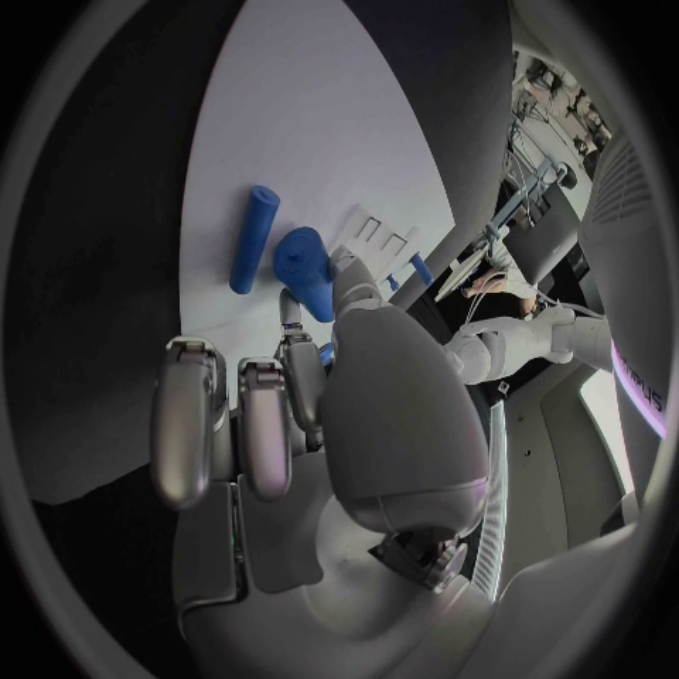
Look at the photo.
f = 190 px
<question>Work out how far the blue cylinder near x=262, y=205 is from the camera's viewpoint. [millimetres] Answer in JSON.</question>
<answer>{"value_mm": 72}</answer>
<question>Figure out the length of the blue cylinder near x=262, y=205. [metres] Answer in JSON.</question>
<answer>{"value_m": 0.050}</answer>
